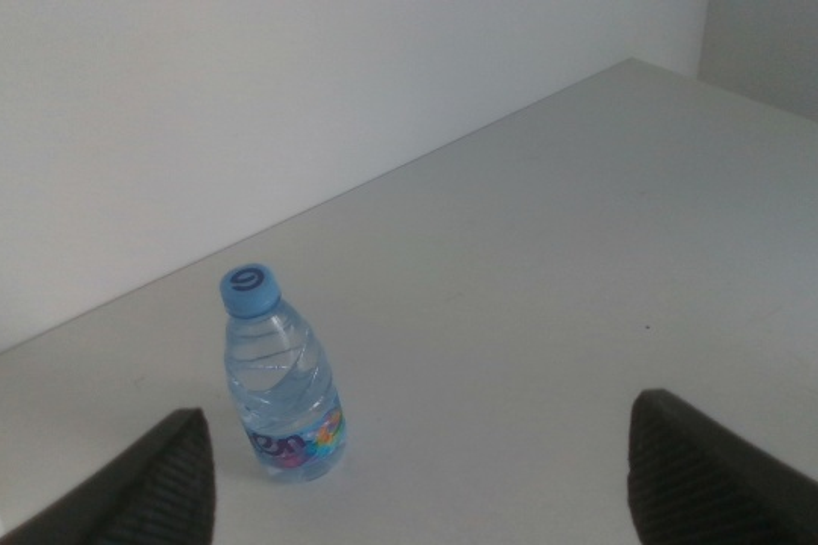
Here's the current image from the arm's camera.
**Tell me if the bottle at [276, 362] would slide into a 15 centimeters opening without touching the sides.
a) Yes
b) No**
a) Yes

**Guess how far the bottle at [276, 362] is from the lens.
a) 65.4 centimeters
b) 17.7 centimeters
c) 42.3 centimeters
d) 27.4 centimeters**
c) 42.3 centimeters

